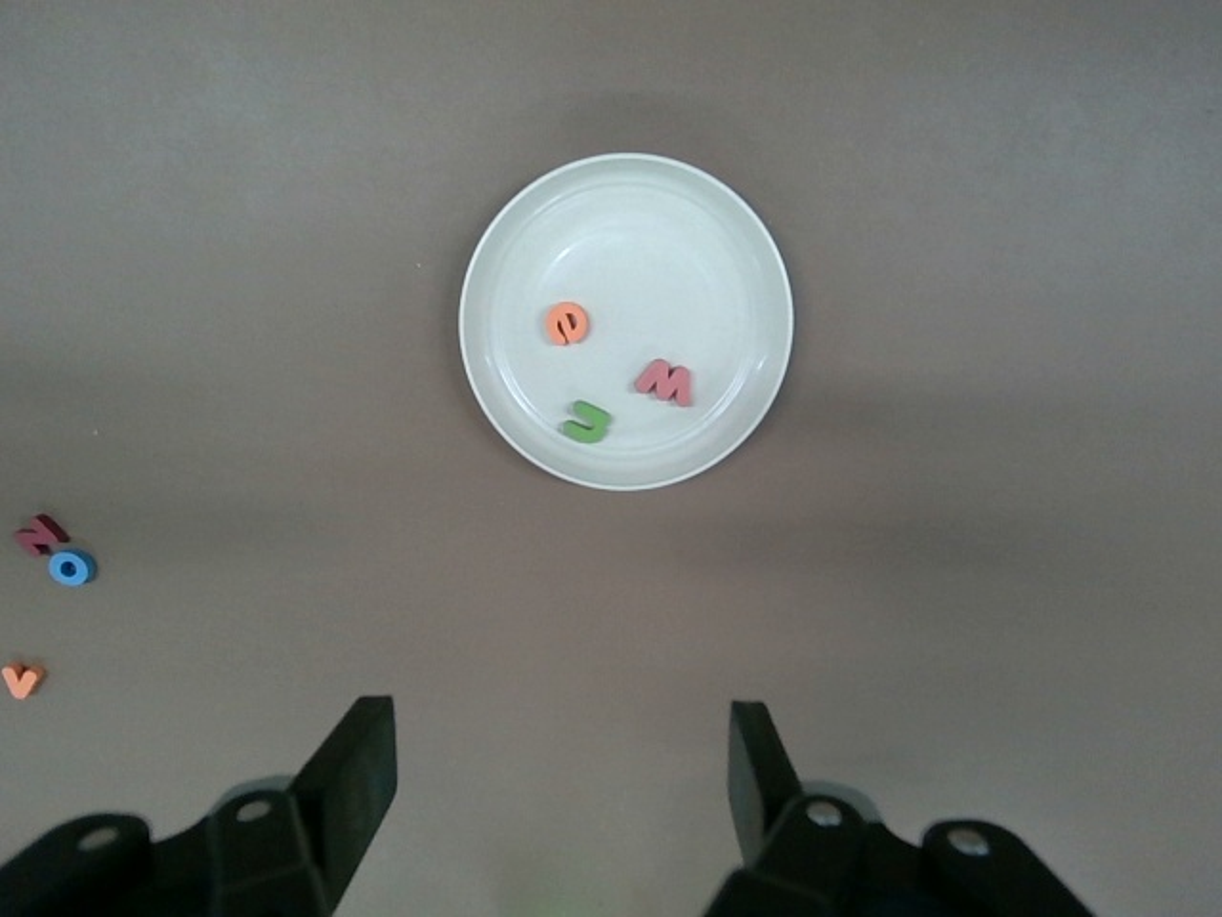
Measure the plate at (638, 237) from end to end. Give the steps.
Actual size ≈ 20.1 cm
Opposite edges: (626, 153), (626, 490)
Size in pixels = 490 - 153 = 337 px
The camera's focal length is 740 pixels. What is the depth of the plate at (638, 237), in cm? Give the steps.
Depth = focal length * actual size / size in pixels = 740 * 20.1 / 337 = 44.1 cm
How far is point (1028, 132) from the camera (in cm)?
43.6
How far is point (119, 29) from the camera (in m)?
0.409
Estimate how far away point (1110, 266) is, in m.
0.460
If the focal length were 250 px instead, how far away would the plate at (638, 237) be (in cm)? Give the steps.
Depth = focal length * actual size / size in pixels = 250 * 20.1 / 337 = 14.9 cm
